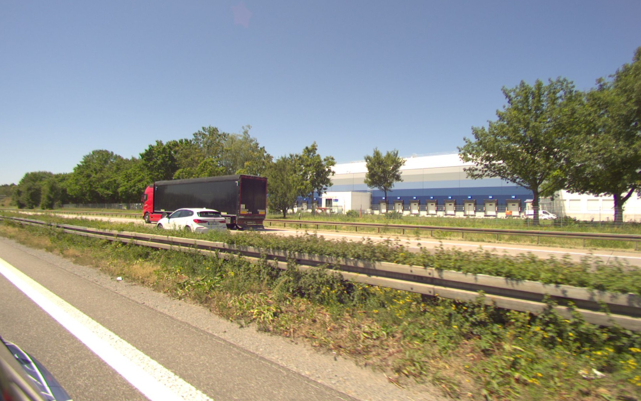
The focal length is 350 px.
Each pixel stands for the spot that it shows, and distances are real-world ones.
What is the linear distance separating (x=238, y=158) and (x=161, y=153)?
23572 mm

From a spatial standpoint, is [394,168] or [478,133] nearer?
[478,133]

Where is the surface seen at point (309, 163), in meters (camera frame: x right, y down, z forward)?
(-1.62, -5.04, 48.41)

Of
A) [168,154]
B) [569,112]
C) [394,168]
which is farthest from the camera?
[168,154]

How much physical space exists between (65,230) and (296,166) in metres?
36.9

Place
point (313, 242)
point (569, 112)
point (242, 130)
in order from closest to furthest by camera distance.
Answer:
1. point (313, 242)
2. point (569, 112)
3. point (242, 130)

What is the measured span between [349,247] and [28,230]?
1605 cm

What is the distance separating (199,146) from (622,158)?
6527 cm

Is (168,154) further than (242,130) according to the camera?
Yes

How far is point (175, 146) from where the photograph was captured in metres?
78.9

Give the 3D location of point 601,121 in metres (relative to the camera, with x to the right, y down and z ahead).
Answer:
(21.66, -5.95, 27.25)

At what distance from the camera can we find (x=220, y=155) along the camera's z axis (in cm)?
7545

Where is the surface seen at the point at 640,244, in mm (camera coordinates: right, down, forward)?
(14980, 2018, 16679)

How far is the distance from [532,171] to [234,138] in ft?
164

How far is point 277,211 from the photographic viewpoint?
24859 mm

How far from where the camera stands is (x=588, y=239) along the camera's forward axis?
811 inches

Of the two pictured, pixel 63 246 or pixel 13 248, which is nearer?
pixel 63 246

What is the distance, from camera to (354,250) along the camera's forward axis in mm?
13244

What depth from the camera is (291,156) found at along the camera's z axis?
58.4 m

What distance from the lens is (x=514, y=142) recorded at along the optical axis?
106 ft

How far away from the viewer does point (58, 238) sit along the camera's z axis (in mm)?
13564

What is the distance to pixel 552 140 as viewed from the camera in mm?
32211

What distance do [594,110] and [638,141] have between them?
5814mm
